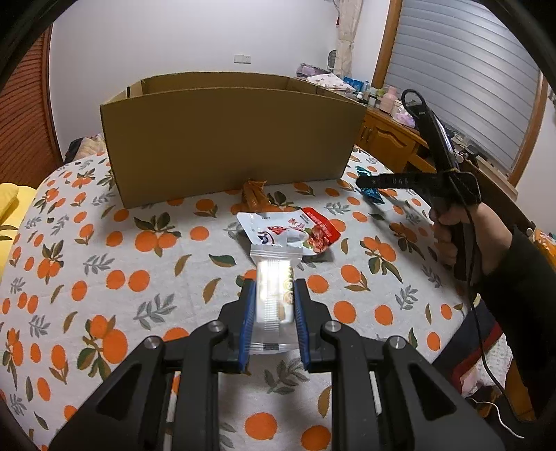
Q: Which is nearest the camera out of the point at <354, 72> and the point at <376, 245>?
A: point at <376, 245>
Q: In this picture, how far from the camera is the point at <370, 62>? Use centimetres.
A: 140.8
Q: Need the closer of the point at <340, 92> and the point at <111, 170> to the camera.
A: point at <111, 170>
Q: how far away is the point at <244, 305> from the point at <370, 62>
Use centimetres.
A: 227.8
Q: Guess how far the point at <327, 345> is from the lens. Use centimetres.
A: 7.3
